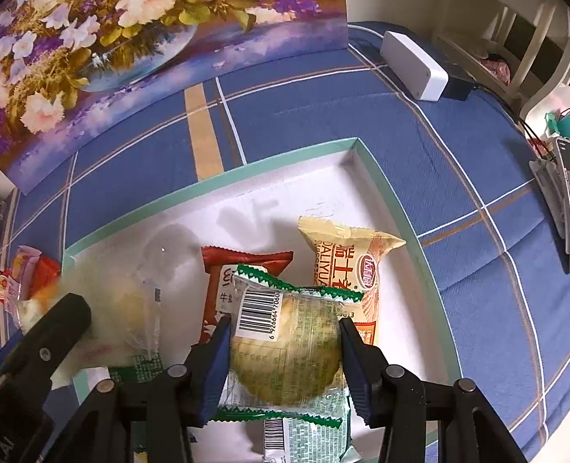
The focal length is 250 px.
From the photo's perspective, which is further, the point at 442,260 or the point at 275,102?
the point at 275,102

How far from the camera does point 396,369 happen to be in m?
0.068

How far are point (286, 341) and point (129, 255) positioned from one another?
0.561 ft

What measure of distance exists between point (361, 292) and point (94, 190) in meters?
0.300

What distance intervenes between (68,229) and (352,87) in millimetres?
373

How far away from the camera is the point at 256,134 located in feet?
0.764

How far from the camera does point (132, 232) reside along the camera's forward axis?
19.5 cm

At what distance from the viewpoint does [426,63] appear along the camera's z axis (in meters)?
0.205

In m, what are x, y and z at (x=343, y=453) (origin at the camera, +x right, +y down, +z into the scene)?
(0.037, 0.133, 0.105)

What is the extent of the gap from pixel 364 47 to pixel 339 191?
0.897ft

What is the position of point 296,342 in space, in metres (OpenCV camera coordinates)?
(0.005, 0.047, 0.099)

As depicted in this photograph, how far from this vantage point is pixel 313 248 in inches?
5.70

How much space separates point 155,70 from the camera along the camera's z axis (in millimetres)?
242

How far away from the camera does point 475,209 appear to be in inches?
7.34

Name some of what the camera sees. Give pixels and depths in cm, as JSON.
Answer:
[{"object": "tray", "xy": [398, 214], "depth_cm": 16.5}, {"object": "round cake", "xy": [287, 353], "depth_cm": 9.7}, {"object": "green-and-white packet", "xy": [307, 439], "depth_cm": 10.8}, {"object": "red packet", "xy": [220, 260], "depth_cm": 15.7}, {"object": "beige packet", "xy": [352, 267], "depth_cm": 13.1}]

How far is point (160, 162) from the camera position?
234 mm

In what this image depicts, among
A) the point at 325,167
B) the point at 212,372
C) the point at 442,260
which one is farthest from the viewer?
the point at 325,167

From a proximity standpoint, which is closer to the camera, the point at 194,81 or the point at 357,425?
the point at 357,425
